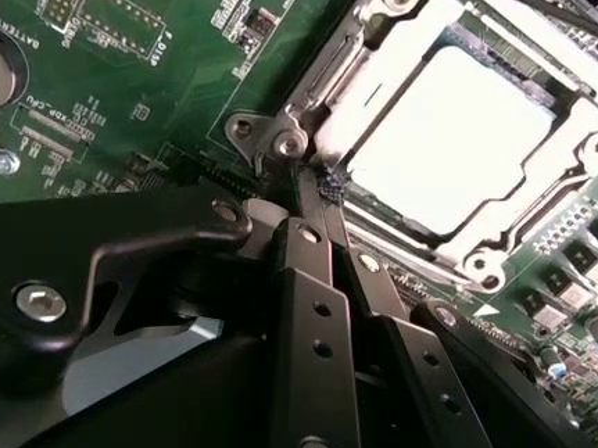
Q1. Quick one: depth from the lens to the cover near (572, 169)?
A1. 15.9 centimeters.

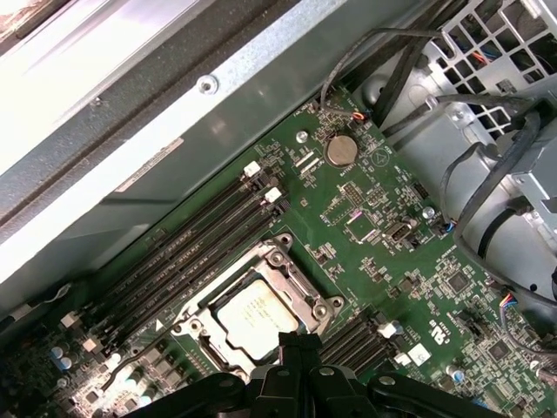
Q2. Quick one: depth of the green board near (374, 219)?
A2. 23.4 centimeters.

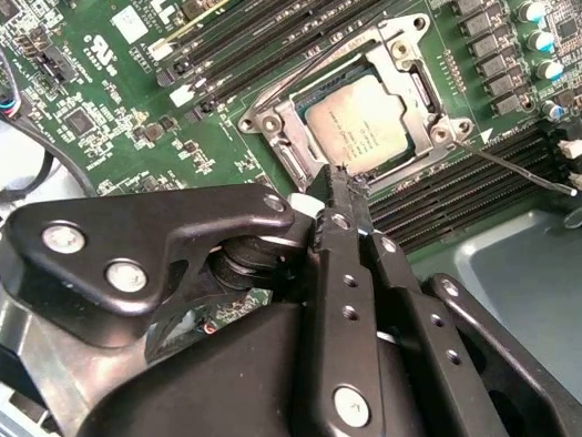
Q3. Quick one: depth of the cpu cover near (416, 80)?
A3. 20.3 centimeters.

